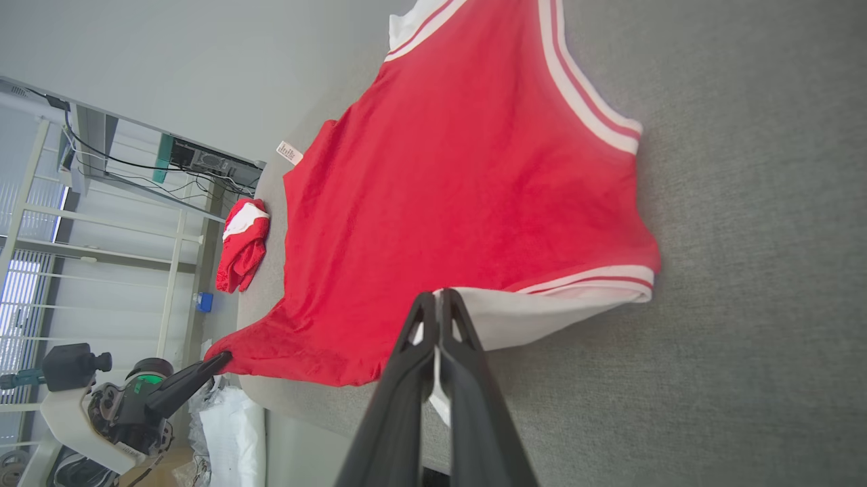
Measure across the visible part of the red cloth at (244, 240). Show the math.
Physical span ≈ 15.9 cm
Edges: (236, 288), (252, 199)
Span in the image = sqrt((252 - 236)^2 + (288 - 199)^2) = 90 px
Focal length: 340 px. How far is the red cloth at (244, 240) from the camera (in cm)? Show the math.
Depth = focal length * physical span / span in the image = 340 * 15.9 / 90 = 60.1 cm
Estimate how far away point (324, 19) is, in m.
0.691
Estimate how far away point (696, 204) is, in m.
0.137
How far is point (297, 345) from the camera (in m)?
0.349
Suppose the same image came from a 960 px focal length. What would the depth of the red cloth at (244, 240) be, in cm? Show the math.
Depth = focal length * physical span / span in the image = 960 * 15.9 / 90 = 169.6 cm
